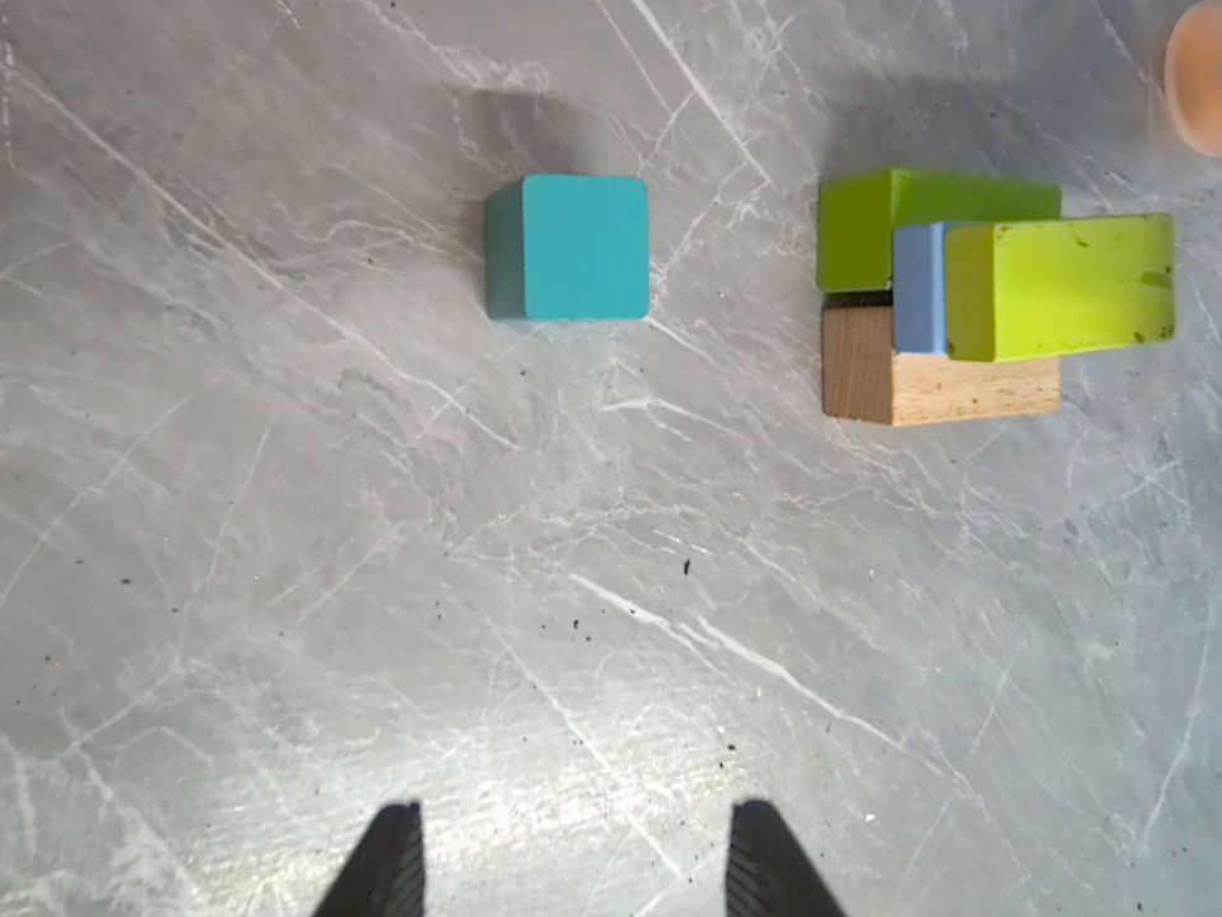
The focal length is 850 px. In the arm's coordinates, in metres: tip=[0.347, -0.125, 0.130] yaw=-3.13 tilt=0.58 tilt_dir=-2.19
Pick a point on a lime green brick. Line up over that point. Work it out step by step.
Lime green brick: at (871, 222)
Spot straight below the gripper: (390, 593)
Error right in the image ≈ 0.122 m
Error up in the image ≈ 0.087 m
Image right, in the arm's axes = (cos(yaw), sin(yaw)) = (cos(-3.13), sin(-3.13)) = (-1.000, -0.012)
Image up, in the arm's axes = (-sin(yaw), cos(yaw)) = (0.012, -1.000)
Move = error right × image right + error up × image up = 0.122 × (-1.000, -0.012) + 0.087 × (0.012, -1.000) = (-0.121, -0.088) m
New position = tip + move = (0.347, -0.125) + (-0.121, -0.088) = (0.226, -0.213) m
Distance to move = √((-0.121)² + (-0.088)²) = 0.150 m
Already lined up (within 0.02 m)? 0.150 ≥ 0.02, so no
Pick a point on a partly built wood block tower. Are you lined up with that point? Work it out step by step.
Partly built wood block tower: at (944, 296)
Spot straight below the gripper: (390, 593)
Error right in the image ≈ 0.125 m
Error up in the image ≈ 0.067 m
Image right, in the arm's axes = (cos(yaw), sin(yaw)) = (cos(-3.13), sin(-3.13)) = (-1.000, -0.012)
Image up, in the arm's axes = (-sin(yaw), cos(yaw)) = (0.012, -1.000)
Move = error right × image right + error up × image up = 0.125 × (-1.000, -0.012) + 0.067 × (0.012, -1.000) = (-0.124, -0.069) m
New position = tip + move = (0.347, -0.125) + (-0.124, -0.069) = (0.223, -0.194) m
Distance to move = √((-0.124)² + (-0.069)²) = 0.142 m
Lined up (within 0.02 m)? 0.142 ≥ 0.02, so no
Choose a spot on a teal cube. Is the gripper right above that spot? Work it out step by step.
Teal cube: at (566, 245)
Spot straight below the gripper: (390, 593)
Error right in the image ≈ 0.033 m
Error up in the image ≈ 0.076 m
Image right, in the arm's axes = (cos(yaw), sin(yaw)) = (cos(-3.13), sin(-3.13)) = (-1.000, -0.012)
Image up, in the arm's axes = (-sin(yaw), cos(yaw)) = (0.012, -1.000)
Move = error right × image right + error up × image up = 0.033 × (-1.000, -0.012) + 0.076 × (0.012, -1.000) = (-0.032, -0.076) m
New position = tip + move = (0.347, -0.125) + (-0.032, -0.076) = (0.315, -0.201) m
Distance to move = √((-0.032)² + (-0.076)²) = 0.082 m
Lined up (within 0.02 m)? 0.082 ≥ 0.02, so no
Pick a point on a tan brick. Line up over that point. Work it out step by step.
Tan brick: at (938, 387)
Spot straight below the gripper: (390, 593)
Error right in the image ≈ 0.139 m
Error up in the image ≈ 0.045 m
Image right, in the arm's axes = (cos(yaw), sin(yaw)) = (cos(-3.13), sin(-3.13)) = (-1.000, -0.012)
Image up, in the arm's axes = (-sin(yaw), cos(yaw)) = (0.012, -1.000)
Move = error right × image right + error up × image up = 0.139 × (-1.000, -0.012) + 0.045 × (0.012, -1.000) = (-0.138, -0.047) m
New position = tip + move = (0.347, -0.125) + (-0.138, -0.047) = (0.209, -0.172) m
Distance to move = √((-0.138)² + (-0.047)²) = 0.146 m
Already lined up (within 0.02 m)? 0.146 ≥ 0.02, so no
